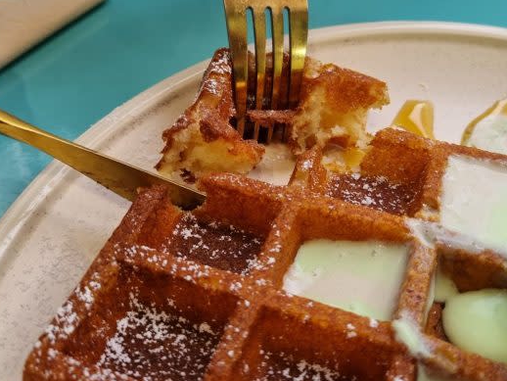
Query: Distance between the waffle square @ <306, 122> and pixel <243, 82> please
Report lengths in cm.
Result: They're about 2.2 centimetres apart.
Query: what is distance between the fork tine @ <259, 61> and pixel <180, 208>
Report lengths in cm.
Result: Roughly 4.9 centimetres.
Query: Compute the norm of the vector from pixel <97, 324> to pixel <54, 340>. Report lengths in cm.
Result: It comes to 1.2 centimetres.
Query: How much farther into the scene does the waffle square @ <306, 122> lie than pixel <54, 340>? Report lengths in cm.
Result: 6.1 centimetres more distance.
